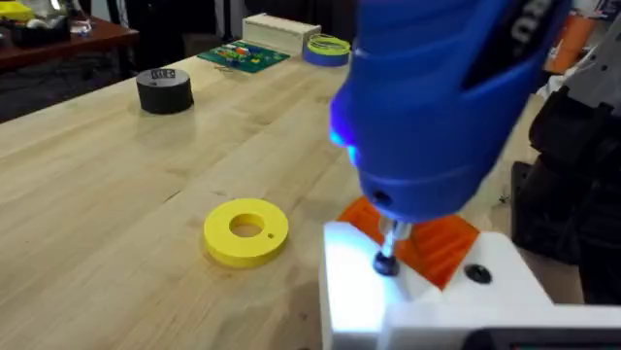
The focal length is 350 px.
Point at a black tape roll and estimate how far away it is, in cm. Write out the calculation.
Location: (165, 87)
Edge pixels: (138, 95), (190, 86)
Span in pixels = √((190 − 138)² + (95 − 86)²) = 53 px
Real span ≈ 8.1 cm
Depth = focal length × real span / span in pixels = 350 × 8.1 / 53 = 53.5 cm
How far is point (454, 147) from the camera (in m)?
0.104
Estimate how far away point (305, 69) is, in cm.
81.8
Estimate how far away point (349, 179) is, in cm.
48.5
